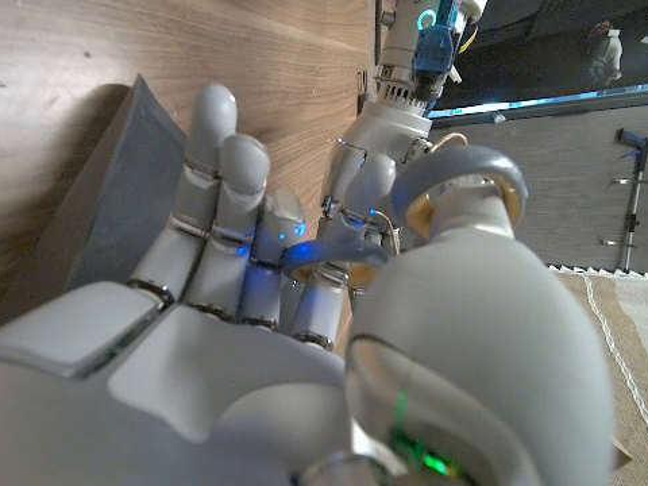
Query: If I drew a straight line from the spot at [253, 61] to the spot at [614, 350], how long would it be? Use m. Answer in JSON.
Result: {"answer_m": 0.847}
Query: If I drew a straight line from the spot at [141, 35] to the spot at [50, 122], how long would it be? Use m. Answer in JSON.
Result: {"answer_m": 0.085}
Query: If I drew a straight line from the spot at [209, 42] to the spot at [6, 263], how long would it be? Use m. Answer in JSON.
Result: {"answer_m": 0.211}
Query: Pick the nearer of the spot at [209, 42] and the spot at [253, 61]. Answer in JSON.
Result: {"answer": "spot at [209, 42]"}
